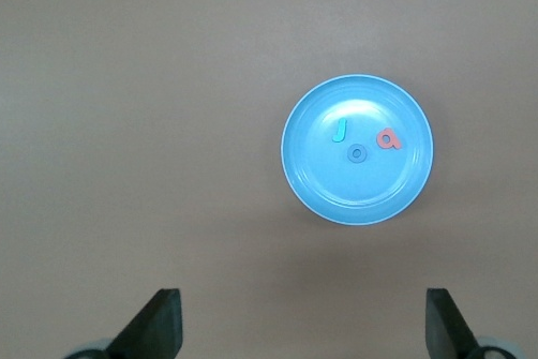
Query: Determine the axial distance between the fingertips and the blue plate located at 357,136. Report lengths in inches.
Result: 15.6 inches
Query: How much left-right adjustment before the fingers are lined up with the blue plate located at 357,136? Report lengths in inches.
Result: 1.7 inches to the right
